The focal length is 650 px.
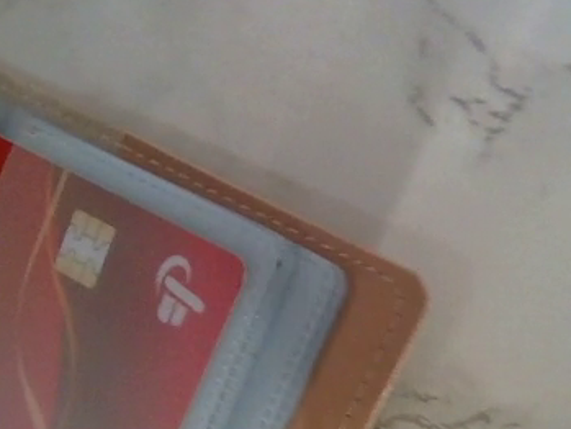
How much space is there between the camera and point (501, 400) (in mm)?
99

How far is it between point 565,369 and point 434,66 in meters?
0.052

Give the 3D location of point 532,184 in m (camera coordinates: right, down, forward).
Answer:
(0.038, -0.004, 0.100)

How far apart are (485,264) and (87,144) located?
0.067 m

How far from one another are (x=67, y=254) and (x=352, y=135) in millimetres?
50

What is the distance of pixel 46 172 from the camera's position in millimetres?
107

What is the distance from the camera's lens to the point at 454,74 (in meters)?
0.104

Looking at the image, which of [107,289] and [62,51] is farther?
[62,51]

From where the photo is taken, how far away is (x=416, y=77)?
106 millimetres

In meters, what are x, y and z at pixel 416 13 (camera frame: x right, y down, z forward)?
(0.021, -0.032, 0.107)

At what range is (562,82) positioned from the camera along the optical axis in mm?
100

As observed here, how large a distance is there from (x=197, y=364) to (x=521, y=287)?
0.169 ft

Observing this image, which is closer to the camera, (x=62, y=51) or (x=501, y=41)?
(x=501, y=41)

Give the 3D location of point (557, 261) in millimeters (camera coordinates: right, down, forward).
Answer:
(42, 7, 98)

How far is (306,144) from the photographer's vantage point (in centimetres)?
11.0

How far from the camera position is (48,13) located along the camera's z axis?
0.126m

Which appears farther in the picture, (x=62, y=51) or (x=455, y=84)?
(x=62, y=51)

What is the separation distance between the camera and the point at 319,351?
0.096m

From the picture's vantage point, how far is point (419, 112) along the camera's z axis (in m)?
0.105

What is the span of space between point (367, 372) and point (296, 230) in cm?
2.5
